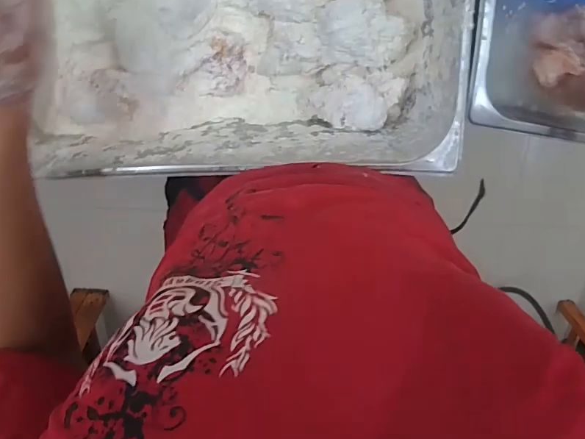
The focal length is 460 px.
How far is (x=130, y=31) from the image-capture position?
45.4 cm

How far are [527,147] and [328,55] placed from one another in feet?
4.24

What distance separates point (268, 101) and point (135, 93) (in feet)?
0.52

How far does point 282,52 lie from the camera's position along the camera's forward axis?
489mm

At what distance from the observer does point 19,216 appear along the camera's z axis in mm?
318

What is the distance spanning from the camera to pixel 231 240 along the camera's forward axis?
312mm

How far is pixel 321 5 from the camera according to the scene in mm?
455

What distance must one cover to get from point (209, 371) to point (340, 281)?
0.312ft

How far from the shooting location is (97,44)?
496 millimetres

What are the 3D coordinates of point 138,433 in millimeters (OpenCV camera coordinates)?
(-70, 94, 178)

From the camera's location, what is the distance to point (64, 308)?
374 mm

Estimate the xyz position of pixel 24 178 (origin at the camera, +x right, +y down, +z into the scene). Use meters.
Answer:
(-0.217, -0.034, 0.320)

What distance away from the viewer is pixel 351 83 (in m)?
0.49

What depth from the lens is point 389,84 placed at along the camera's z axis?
1.586 feet

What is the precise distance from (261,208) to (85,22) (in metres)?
0.35

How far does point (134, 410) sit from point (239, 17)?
44.6cm

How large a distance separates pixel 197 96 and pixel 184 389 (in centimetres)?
39.7

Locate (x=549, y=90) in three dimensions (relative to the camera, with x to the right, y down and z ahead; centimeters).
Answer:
(30.4, -15.7, 46.5)
